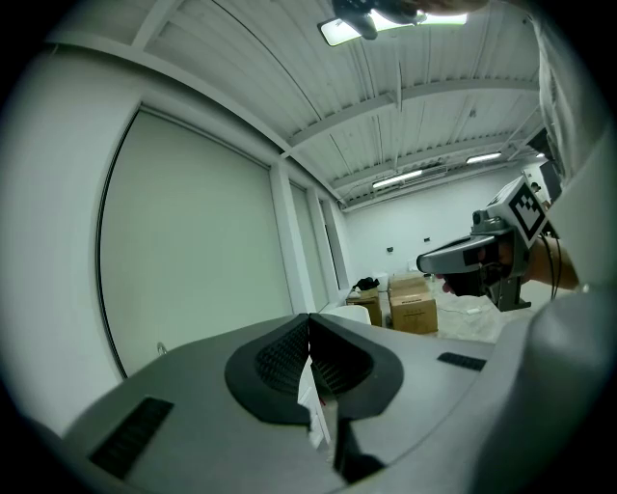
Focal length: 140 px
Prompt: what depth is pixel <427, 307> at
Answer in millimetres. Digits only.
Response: 1397

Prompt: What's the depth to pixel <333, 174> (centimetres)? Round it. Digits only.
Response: 290

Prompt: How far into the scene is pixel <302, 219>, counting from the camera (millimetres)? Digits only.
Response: 2266

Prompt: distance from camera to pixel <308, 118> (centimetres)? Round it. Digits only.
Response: 141

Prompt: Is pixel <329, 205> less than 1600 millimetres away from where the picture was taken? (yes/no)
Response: no

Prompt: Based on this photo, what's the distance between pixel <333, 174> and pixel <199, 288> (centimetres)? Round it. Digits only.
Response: 304

